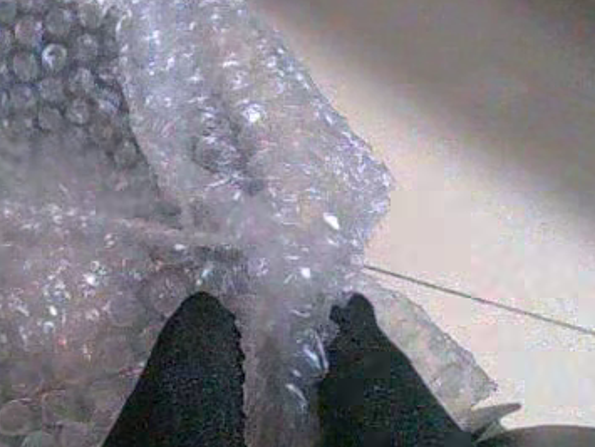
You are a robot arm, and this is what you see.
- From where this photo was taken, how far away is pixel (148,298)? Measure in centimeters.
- Around 13.4cm.
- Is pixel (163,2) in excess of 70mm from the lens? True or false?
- True
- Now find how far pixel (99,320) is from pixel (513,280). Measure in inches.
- My estimate is 26.0in.
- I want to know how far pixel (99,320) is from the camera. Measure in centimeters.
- Approximately 13.7cm.
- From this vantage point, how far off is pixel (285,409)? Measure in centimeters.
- Roughly 8.0cm from the viewpoint.
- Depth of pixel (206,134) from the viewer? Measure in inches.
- Maybe 5.0in.
